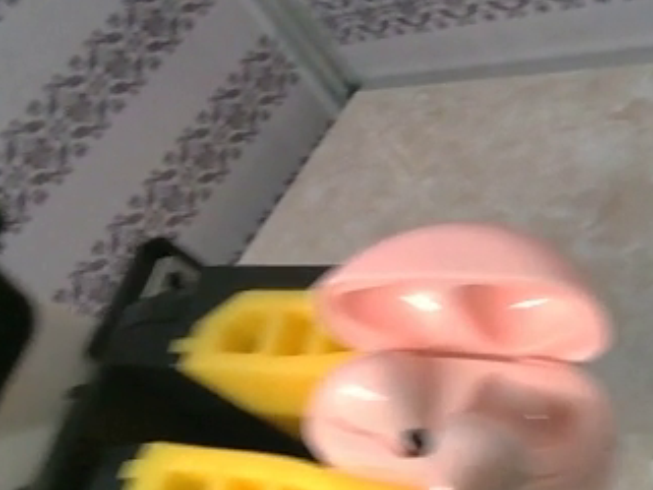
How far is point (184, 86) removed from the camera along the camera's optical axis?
85.1cm

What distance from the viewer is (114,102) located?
0.802 meters

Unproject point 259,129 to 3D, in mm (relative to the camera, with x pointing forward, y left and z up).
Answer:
(916, 75, 131)

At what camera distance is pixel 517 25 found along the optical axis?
74.5cm

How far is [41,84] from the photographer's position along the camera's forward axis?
754mm

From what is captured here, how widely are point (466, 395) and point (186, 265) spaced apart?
0.100 m

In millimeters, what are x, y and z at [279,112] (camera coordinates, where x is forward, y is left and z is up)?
(931, 53, 152)

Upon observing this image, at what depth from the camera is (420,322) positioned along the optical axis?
0.427ft

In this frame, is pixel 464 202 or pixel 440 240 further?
pixel 464 202

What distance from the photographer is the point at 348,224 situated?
748mm

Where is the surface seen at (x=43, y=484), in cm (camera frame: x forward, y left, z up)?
(16.0, 5.6, -4.8)

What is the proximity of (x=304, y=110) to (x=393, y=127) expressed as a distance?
0.175 m

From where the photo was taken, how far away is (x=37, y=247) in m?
0.763

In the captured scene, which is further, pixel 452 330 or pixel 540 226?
pixel 540 226

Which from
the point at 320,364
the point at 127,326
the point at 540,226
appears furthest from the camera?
the point at 540,226

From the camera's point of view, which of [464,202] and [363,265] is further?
[464,202]

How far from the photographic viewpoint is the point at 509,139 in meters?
0.686

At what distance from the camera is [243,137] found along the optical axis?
902mm

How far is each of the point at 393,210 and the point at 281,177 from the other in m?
0.251

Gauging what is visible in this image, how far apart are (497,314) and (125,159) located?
28.77 inches

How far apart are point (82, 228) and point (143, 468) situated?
2.217 ft

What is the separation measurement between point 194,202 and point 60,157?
0.499 feet

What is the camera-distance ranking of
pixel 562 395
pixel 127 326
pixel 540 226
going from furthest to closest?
pixel 540 226
pixel 127 326
pixel 562 395
